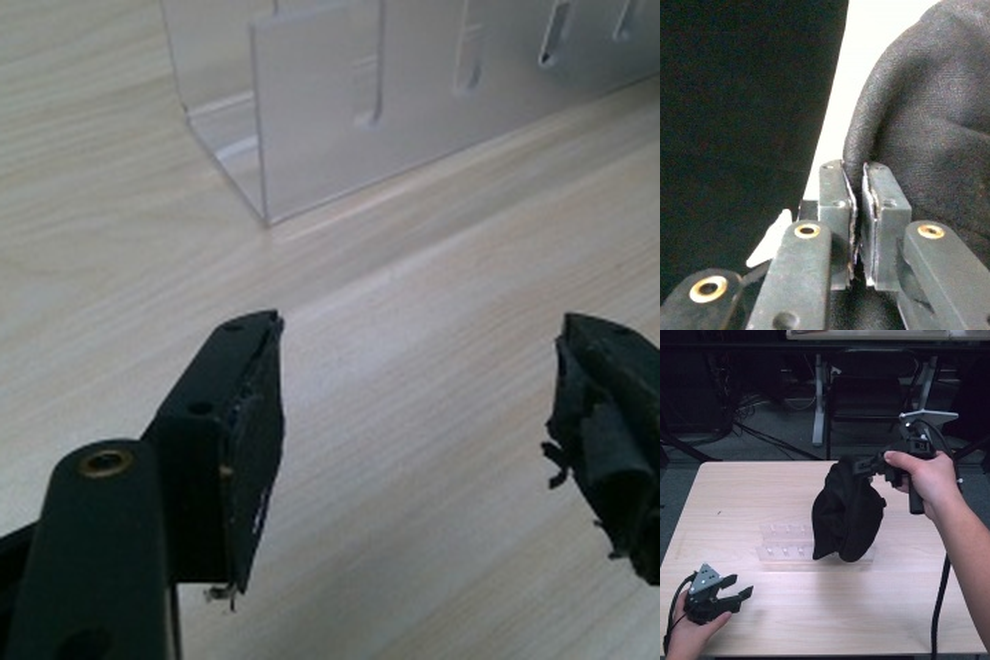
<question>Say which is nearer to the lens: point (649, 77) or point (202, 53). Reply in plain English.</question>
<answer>When point (649, 77) and point (202, 53) are compared by distance to the camera, the closer is point (202, 53).</answer>
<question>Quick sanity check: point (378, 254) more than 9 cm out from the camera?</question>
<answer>yes</answer>
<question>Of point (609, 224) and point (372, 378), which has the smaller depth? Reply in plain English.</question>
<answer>Of point (609, 224) and point (372, 378), the shallower in depth is point (372, 378).</answer>
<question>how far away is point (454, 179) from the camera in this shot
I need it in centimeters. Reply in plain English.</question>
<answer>The distance between the lens and point (454, 179) is 21.7 cm.</answer>
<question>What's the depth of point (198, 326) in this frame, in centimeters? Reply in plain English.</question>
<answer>The picture puts point (198, 326) at a depth of 17.9 cm.</answer>
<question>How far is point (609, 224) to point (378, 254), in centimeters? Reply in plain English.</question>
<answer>The segment joining point (609, 224) and point (378, 254) has a length of 8.6 cm.</answer>
